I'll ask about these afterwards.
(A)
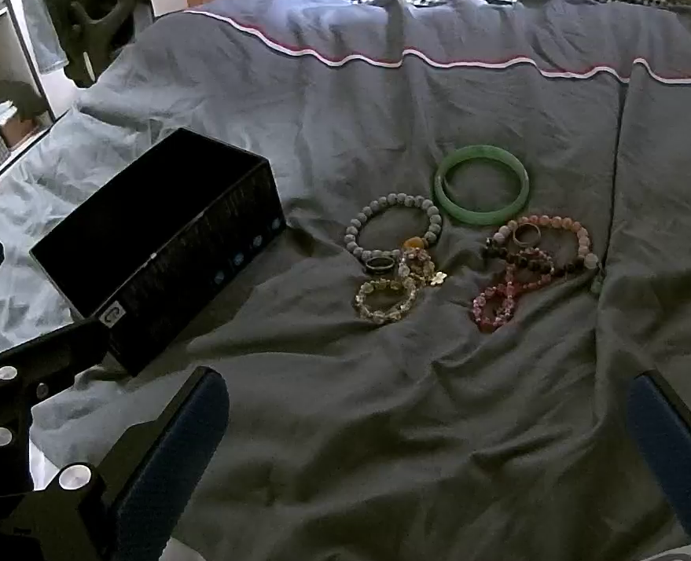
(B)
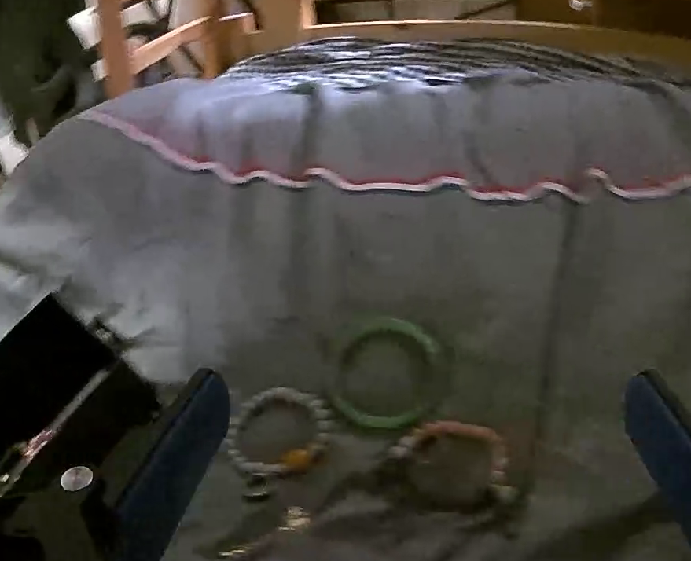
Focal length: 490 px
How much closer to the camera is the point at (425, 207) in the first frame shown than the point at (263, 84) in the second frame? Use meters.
0.290m
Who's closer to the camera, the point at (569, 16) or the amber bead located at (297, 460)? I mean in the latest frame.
The amber bead located at (297, 460)
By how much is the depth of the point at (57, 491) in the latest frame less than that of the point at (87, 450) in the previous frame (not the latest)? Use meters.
0.186m
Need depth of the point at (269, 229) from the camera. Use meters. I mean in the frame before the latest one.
0.373m
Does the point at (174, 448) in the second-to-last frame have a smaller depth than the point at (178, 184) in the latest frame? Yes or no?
Yes
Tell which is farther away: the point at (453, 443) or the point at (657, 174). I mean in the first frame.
The point at (657, 174)
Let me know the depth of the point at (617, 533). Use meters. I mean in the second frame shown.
0.194m
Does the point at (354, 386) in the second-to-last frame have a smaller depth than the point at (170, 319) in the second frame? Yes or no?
Yes
